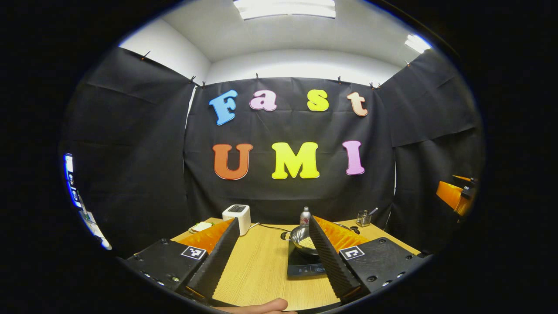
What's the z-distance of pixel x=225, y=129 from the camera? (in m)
Somewhere near 1.016 m.
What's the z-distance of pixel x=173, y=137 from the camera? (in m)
Somewhere near 0.842 m.
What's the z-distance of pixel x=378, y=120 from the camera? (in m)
Somewhere near 0.960 m.
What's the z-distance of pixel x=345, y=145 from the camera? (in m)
Somewhere near 0.981 m.
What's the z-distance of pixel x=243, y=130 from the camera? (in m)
Somewhere near 1.016 m.
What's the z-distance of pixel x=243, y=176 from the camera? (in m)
Somewhere near 0.970 m.
